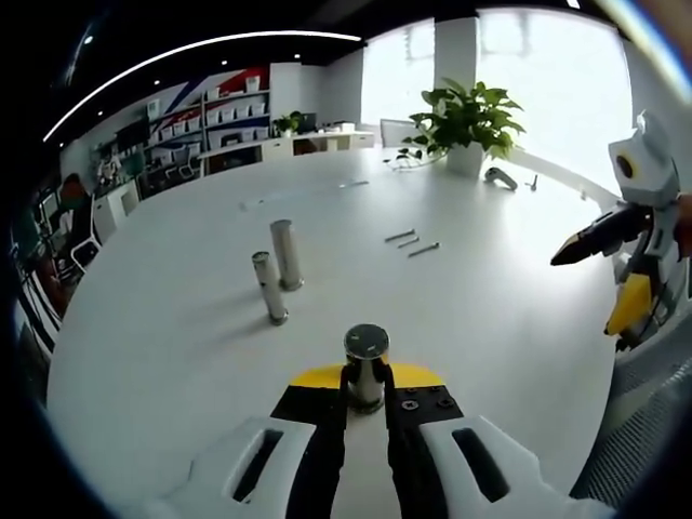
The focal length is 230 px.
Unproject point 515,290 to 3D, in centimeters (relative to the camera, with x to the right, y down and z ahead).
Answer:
(17.4, 3.0, 21.8)

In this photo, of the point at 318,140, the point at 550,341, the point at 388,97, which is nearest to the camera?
the point at 550,341

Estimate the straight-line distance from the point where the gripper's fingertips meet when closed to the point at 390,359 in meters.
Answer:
0.04

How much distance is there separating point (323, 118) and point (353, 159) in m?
4.99

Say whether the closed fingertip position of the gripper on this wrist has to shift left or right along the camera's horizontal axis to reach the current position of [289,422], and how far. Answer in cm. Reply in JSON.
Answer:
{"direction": "left", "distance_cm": 2.6}

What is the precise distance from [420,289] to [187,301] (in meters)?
0.25

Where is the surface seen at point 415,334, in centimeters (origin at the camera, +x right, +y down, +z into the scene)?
(4.3, 5.6, 17.4)

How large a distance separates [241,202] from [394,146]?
1.39 m

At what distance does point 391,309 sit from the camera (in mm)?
197

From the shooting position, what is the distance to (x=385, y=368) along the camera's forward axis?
10.0cm

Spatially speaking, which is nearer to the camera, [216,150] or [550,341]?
[550,341]

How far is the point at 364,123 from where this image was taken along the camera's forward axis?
3.63 meters

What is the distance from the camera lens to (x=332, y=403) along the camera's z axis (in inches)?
2.77

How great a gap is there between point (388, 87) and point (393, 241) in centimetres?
381.5

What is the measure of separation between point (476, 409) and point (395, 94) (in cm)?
388.1

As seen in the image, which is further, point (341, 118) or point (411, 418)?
point (341, 118)

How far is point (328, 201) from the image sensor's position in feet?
1.35

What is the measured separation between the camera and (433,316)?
190 millimetres

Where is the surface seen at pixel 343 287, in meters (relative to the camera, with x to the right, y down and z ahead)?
(-0.018, 0.022, 0.220)

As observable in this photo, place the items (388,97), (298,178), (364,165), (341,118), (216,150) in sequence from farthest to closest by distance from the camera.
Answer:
(341,118), (388,97), (216,150), (364,165), (298,178)

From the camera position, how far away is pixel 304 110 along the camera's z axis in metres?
4.29

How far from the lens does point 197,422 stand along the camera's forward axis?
0.10 metres

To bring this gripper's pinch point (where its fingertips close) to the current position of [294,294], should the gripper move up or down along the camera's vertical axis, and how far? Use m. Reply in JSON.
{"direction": "up", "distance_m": 0.030}

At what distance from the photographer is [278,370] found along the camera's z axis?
0.470 feet

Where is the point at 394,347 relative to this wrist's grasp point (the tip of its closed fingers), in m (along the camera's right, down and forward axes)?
(0.021, 0.005, 0.049)

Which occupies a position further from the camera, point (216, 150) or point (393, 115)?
point (393, 115)

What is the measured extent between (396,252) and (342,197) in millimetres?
216
